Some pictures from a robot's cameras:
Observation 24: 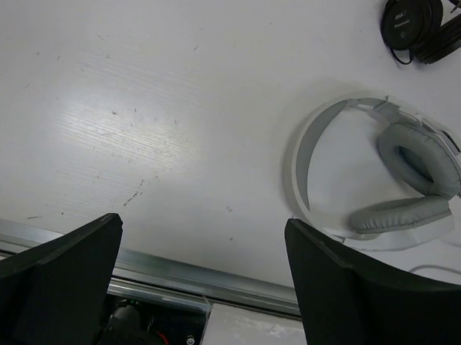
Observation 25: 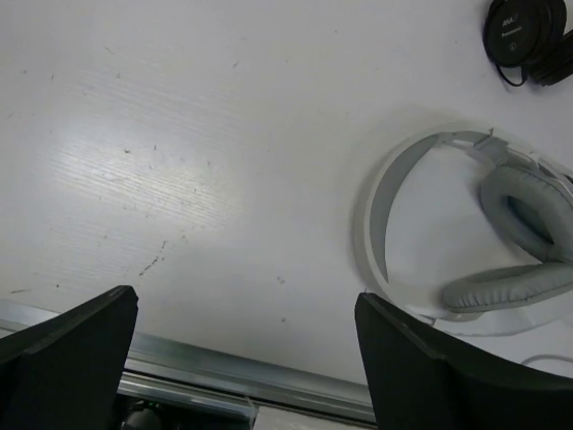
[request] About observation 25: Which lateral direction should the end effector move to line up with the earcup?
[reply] Right.
